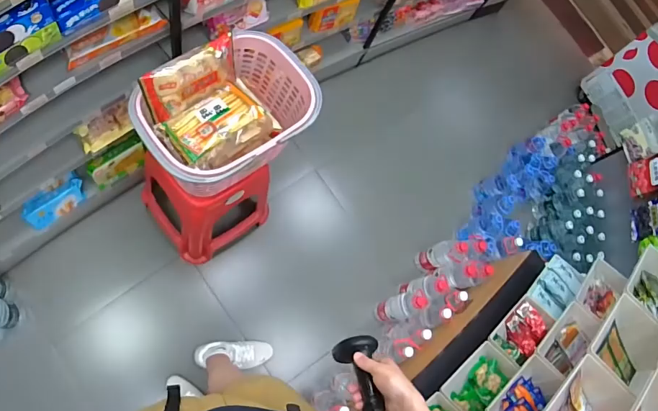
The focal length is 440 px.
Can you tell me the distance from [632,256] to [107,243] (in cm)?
212.5

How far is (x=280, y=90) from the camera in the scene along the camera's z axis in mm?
1140

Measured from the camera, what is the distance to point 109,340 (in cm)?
135.0

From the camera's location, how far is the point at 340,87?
1.891 metres

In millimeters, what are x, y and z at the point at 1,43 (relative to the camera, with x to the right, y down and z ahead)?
(-566, -329, 607)

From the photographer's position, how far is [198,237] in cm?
129.4

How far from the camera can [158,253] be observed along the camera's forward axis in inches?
58.42

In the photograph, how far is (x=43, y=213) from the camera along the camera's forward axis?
47.86 inches

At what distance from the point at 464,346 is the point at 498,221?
0.639 meters

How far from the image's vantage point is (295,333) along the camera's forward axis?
174.9 cm

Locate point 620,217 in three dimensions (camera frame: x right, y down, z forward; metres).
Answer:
(1.326, -0.010, 1.682)

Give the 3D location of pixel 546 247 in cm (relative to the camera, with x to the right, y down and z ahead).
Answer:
(92.0, 13.6, 169.2)

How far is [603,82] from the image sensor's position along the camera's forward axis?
216.5 centimetres

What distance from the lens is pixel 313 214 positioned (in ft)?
5.903
